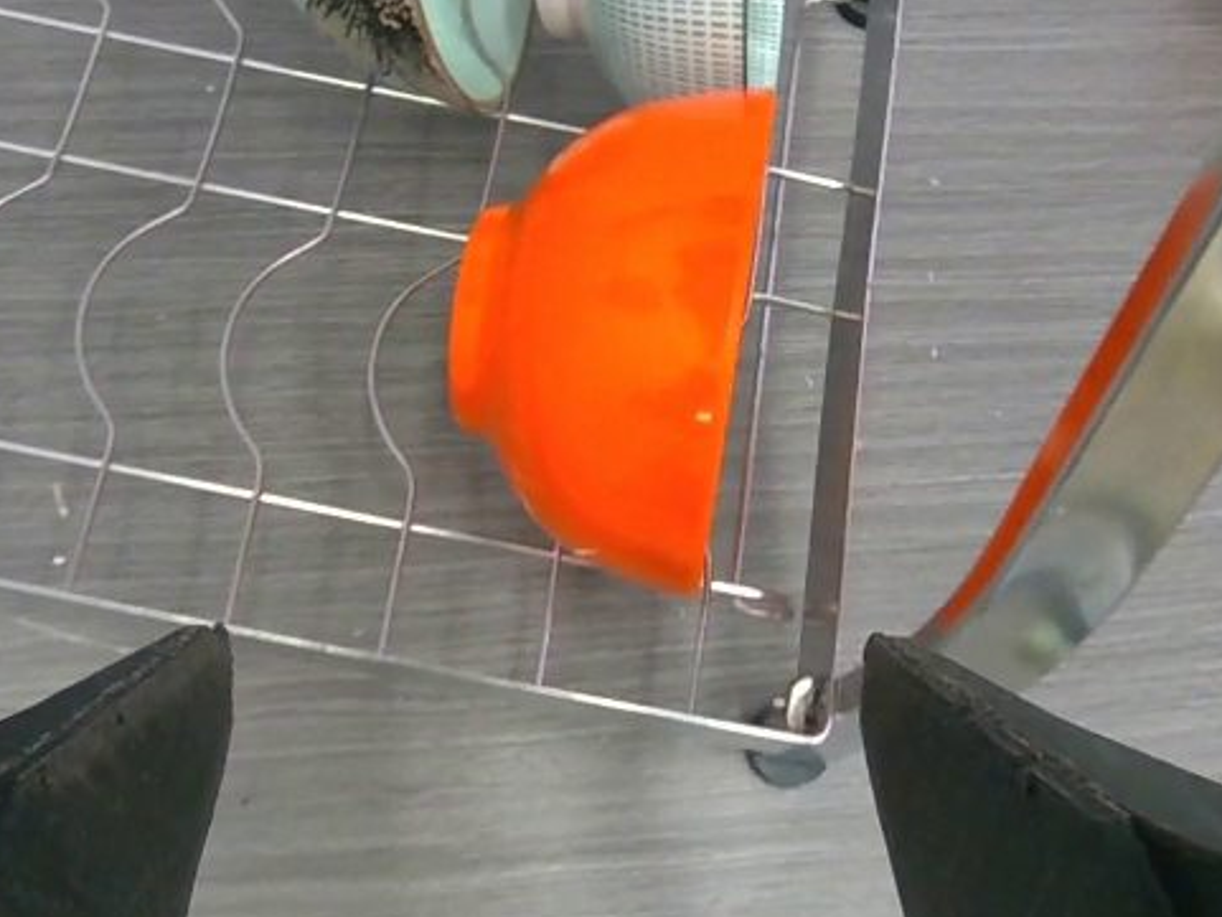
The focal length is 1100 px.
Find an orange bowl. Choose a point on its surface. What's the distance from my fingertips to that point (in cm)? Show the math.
Where the fingertips would meet: pixel (542, 664), depth ≈ 14.9 cm
Orange bowl: pixel (603, 278), depth ≈ 20.8 cm
Forward = object depth − fingertip depth = 20.8 − 14.9 = 5.9 cm
Right of the fingertips ≈ 1.1 cm
Down from the fingertips ≈ -6.6 cm
Distance = √(forward² + right² + down²) = √(5.9² + 1.1² + (-6.6)²) = 8.9 cm
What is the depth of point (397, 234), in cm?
34.5
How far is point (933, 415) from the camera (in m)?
0.34
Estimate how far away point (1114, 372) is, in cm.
13.9
